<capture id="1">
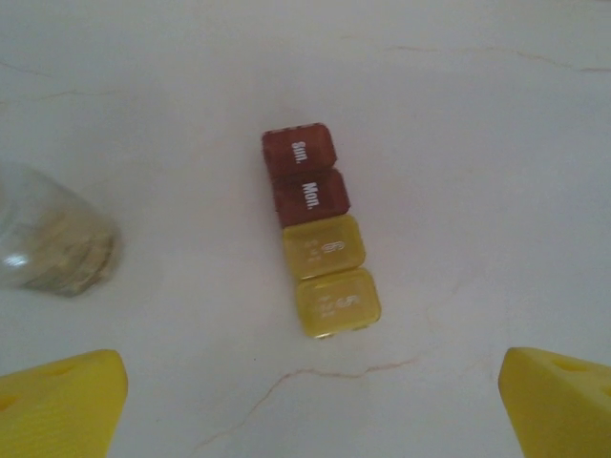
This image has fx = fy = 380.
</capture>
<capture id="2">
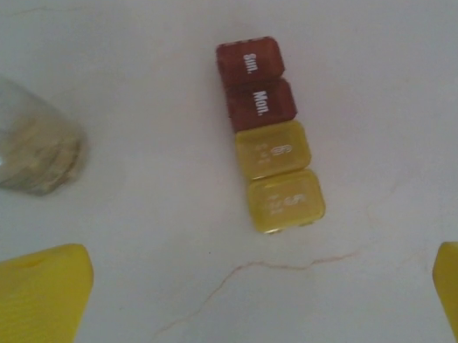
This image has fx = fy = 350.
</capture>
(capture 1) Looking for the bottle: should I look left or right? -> left
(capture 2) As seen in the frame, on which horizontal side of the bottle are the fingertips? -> right
